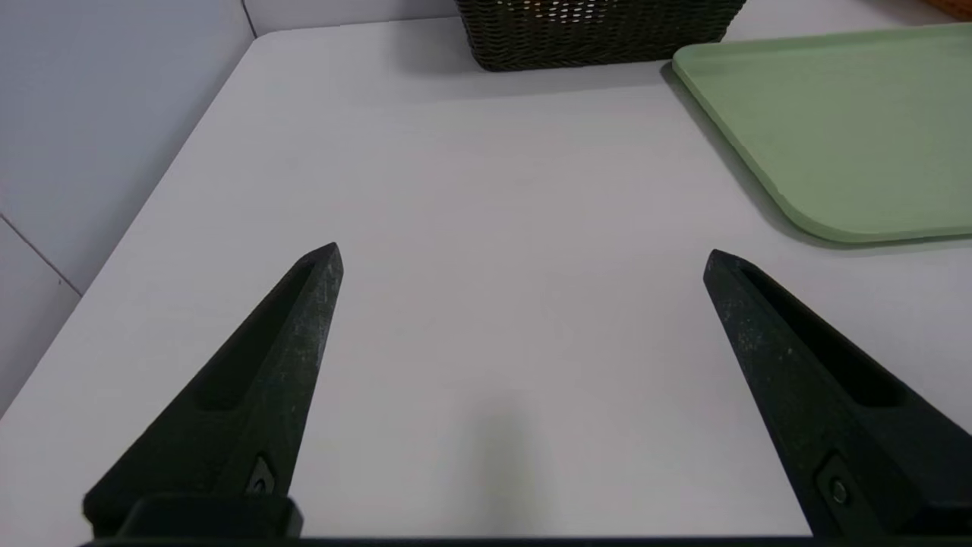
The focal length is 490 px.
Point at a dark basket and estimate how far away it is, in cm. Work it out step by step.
Pixel: (528, 33)
Edges: (468, 35), (723, 35)
Apparent span = 723 − 468 = 255 px
True span ≈ 23.5 cm
Depth = focal length × true span ÷ apparent span = 490 × 23.5 ÷ 255 = 45.2 cm
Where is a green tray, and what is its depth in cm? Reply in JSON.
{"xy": [838, 109], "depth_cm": 37.1}
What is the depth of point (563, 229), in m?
0.30
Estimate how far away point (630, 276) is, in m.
0.27
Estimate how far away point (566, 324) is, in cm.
25.2
